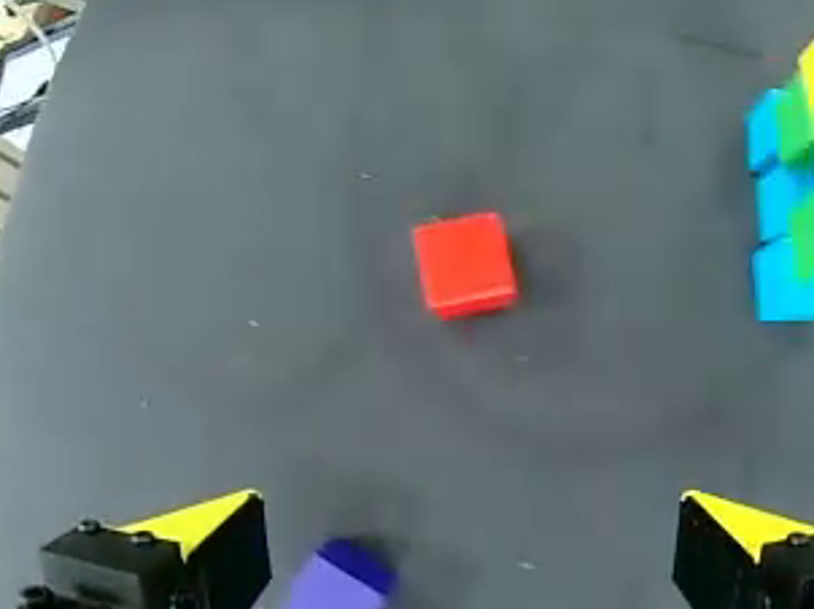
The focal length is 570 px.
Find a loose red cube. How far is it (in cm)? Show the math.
Location: (467, 265)
Edge pixels: (416, 274), (512, 258)
Apparent size = sqrt((512 - 416)**2 + (274 - 258)**2) = 97 px
True size ~ 3.3 cm
Distance = focal length * true size / apparent size = 570 * 3.3 / 97 = 19.4 cm
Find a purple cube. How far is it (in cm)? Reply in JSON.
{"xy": [335, 599], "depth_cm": 17.2}
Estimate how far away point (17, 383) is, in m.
0.21
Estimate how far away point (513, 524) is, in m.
0.21
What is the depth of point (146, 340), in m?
0.22
